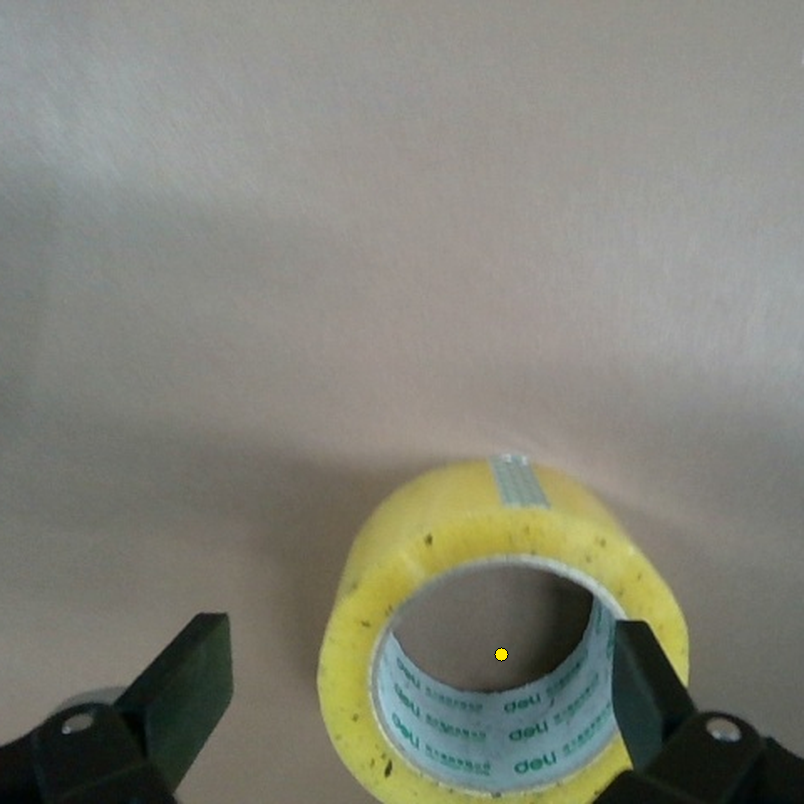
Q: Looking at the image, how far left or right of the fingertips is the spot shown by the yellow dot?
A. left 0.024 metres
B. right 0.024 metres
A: B
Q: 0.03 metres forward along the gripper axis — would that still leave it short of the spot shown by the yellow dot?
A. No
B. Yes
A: B
